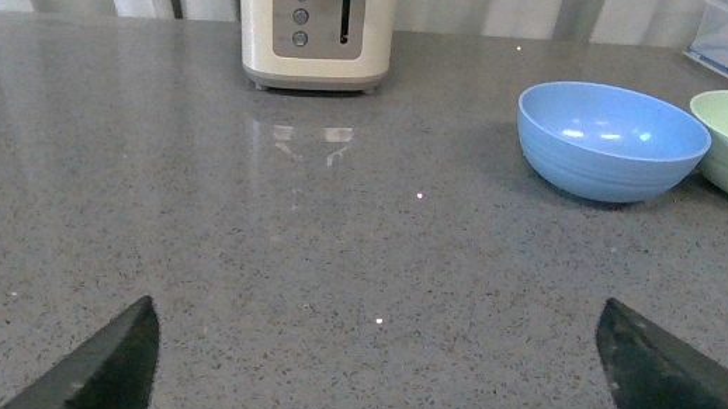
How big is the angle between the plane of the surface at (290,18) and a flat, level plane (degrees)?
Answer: 88 deg
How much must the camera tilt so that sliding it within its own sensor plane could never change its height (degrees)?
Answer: 58 deg
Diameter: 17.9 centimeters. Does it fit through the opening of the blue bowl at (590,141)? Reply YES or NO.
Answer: NO
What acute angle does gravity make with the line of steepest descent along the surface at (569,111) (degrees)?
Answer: 22 deg
